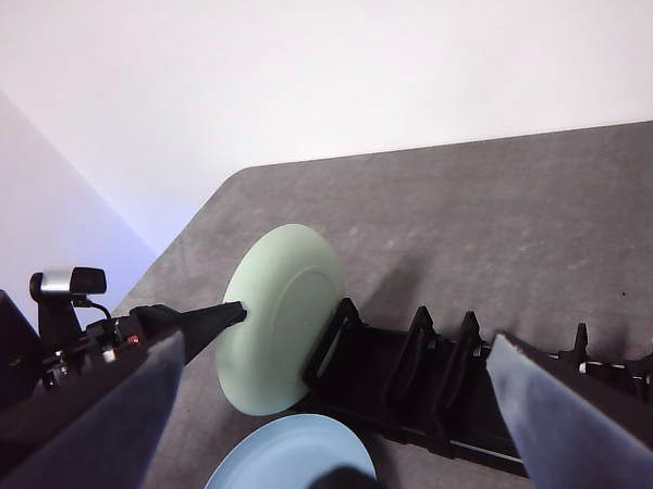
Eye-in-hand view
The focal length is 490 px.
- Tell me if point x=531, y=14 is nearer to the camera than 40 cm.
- no
